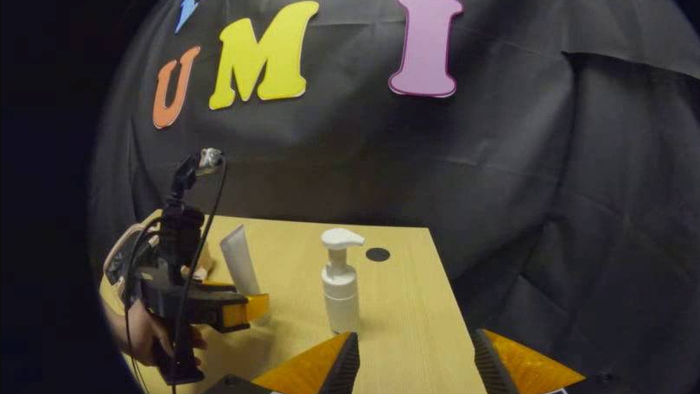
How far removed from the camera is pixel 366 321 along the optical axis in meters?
0.433

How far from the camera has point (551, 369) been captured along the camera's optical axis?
70 millimetres

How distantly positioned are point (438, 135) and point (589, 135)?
460mm

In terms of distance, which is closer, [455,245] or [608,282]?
[608,282]

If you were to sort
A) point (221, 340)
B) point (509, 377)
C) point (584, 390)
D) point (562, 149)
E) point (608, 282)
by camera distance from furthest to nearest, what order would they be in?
point (562, 149) → point (608, 282) → point (221, 340) → point (509, 377) → point (584, 390)

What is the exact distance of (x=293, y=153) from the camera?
2.536ft

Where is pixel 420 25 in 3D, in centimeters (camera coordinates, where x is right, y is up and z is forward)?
(14.6, 51.4, 59.9)

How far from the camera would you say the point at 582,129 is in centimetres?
61.5

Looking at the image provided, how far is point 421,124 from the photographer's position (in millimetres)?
713

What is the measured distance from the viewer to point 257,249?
0.671m

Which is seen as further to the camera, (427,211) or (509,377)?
(427,211)

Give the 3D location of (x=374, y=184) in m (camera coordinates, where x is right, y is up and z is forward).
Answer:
(0.068, 0.041, 0.788)

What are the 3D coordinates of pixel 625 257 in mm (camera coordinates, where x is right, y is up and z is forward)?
(693, -148, 454)

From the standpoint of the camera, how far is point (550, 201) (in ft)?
2.468

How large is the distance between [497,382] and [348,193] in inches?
28.97

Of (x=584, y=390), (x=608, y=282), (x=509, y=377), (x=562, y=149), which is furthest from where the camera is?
(x=562, y=149)

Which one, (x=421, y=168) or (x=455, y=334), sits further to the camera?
(x=421, y=168)

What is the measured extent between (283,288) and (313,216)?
1.133 ft

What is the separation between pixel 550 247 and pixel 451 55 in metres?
0.728

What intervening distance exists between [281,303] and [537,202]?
804mm

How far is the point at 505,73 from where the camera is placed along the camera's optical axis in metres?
0.639

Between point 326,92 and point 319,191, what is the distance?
0.311 metres

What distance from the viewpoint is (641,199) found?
42.3 cm
